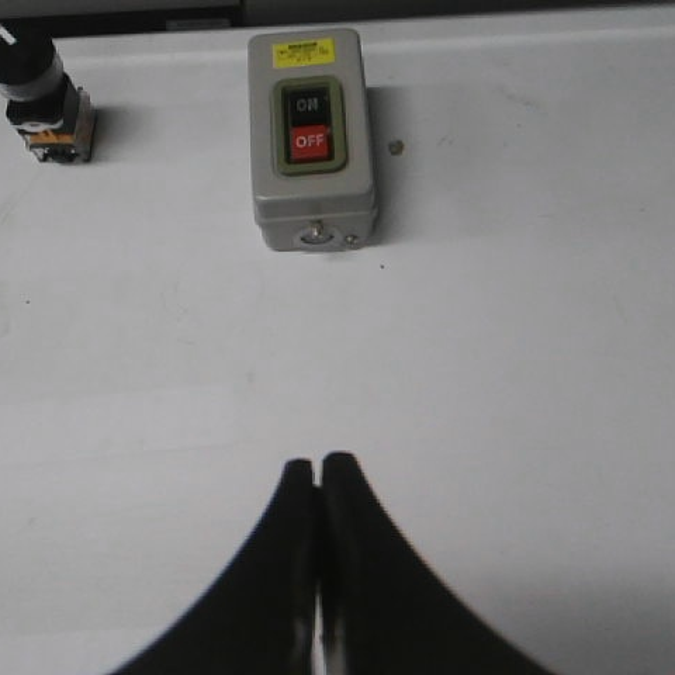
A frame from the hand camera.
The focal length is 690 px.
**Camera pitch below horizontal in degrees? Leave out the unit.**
68

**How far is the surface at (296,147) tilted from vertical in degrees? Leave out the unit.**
85

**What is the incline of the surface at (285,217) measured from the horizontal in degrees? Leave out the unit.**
87

